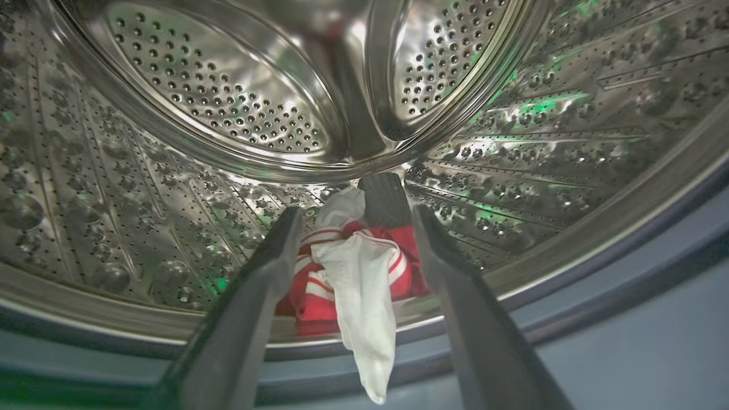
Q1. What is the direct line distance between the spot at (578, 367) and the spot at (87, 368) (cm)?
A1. 23.7

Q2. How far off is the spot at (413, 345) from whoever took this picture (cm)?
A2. 18.7

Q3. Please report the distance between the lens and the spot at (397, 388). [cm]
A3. 17.2

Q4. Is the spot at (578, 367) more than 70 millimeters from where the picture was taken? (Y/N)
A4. Y

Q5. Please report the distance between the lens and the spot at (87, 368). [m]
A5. 0.113

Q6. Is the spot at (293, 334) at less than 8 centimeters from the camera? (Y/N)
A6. N

